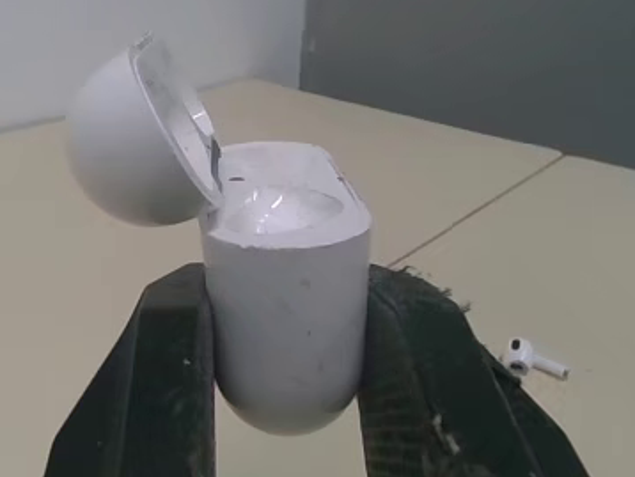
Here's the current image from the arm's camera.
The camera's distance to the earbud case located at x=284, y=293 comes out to 76mm.
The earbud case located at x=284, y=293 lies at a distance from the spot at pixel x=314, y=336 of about 7mm.
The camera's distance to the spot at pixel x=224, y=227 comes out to 78mm.
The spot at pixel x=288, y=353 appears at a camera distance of 79mm.
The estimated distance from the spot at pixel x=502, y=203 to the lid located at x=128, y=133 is 508mm.
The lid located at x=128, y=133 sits 73mm from the camera.
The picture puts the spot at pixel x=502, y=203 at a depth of 554mm.
